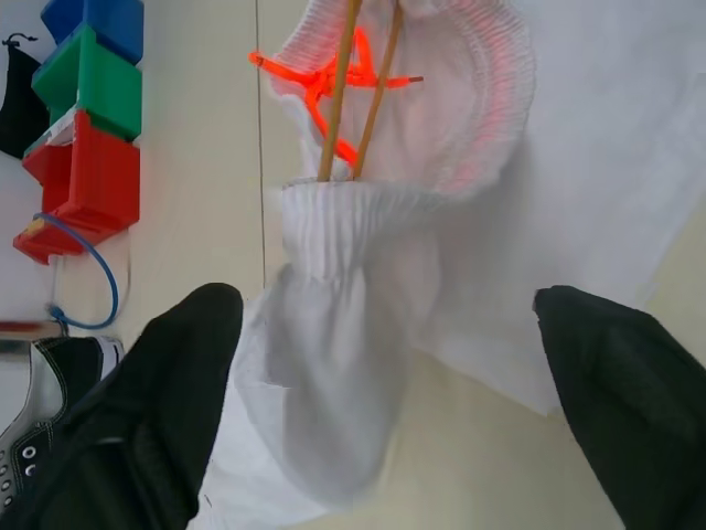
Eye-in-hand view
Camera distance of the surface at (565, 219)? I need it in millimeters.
223mm

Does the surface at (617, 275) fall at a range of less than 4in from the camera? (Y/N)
N

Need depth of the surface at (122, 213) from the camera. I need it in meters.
0.464m

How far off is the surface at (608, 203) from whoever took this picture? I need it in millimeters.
215mm

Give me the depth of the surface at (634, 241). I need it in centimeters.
20.7cm

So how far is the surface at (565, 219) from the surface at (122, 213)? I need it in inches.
17.0in

